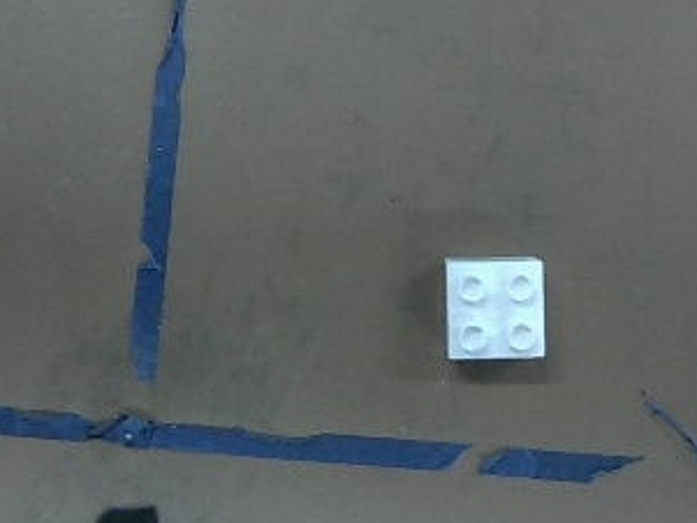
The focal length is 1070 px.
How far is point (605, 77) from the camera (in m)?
0.371
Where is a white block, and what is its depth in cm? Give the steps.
Location: (494, 295)
Edge pixels: (496, 260), (496, 359)
Apparent size = 359 - 260 = 99 px
True size ~ 3.2 cm
Depth = focal length * true size / apparent size = 1070 * 3.2 / 99 = 34.6 cm
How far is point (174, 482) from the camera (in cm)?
36.4
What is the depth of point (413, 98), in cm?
37.0
